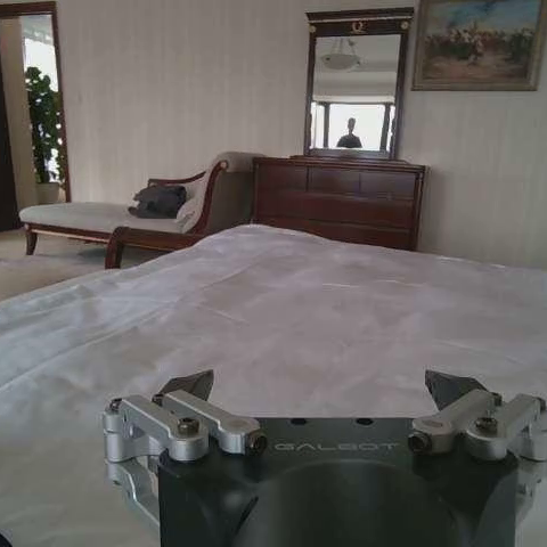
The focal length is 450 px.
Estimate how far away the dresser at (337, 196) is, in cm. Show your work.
Physical size ≈ 112.4 cm
Opposite edges: (255, 186), (419, 207)
Size in the image = √((419 - 255)² + (207 - 186)²) = 165 px
Depth = focal length × physical size / size in the image = 450 × 112.4 / 165 = 306.5 cm
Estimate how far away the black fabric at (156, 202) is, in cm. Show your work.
Physical size ≈ 34.7 cm
Opposite edges: (138, 202), (184, 202)
Size in the image = 184 - 138 = 46 px
Depth = focal length × physical size / size in the image = 450 × 34.7 / 46 = 339.5 cm
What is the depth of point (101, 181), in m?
4.113
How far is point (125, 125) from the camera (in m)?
3.904
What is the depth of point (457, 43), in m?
2.946
